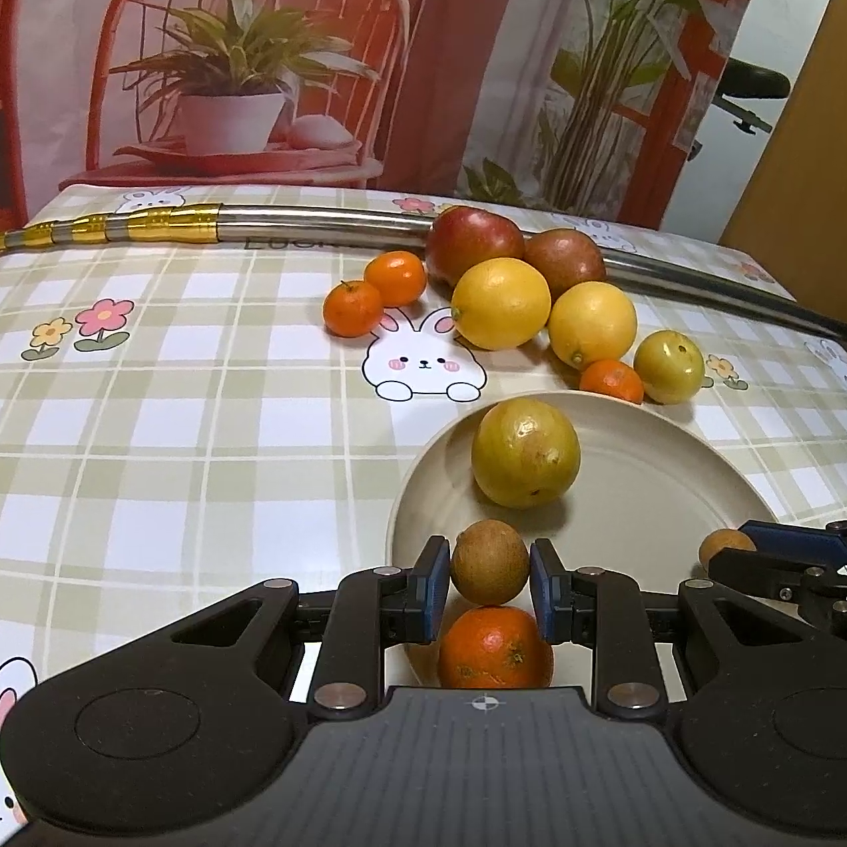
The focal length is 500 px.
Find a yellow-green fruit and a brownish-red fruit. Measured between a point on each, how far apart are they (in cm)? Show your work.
Yellow-green fruit: at (527, 445), depth ≈ 19.4 cm
Brownish-red fruit: at (463, 235), depth ≈ 30.4 cm
Gap across the image ≈ 13.5 cm
Depth gap = 30.4 − 19.4 = 11.0 cm
Total distance = √(gap across the image² + depth gap²) = √(13.5² + 11.0²) = 17.4 cm
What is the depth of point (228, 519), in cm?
18.5
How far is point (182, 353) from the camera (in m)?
0.24
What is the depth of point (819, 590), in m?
0.14
